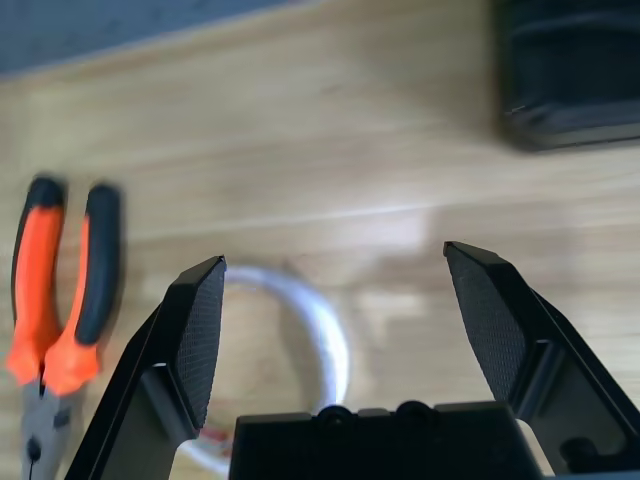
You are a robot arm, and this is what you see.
Which is nearest the camera out of the tape roll at (326, 344) and the point at (498, 307)?
Answer: point at (498, 307)
How far do you reckon the point at (275, 444) is from the tape roll at (326, 344) (metres)? A rough figure will do. Digits only.
Answer: 0.14
Answer this for the image: the point at (519, 358) closer to the camera than the point at (52, 128)? Return a boolean.
Answer: true
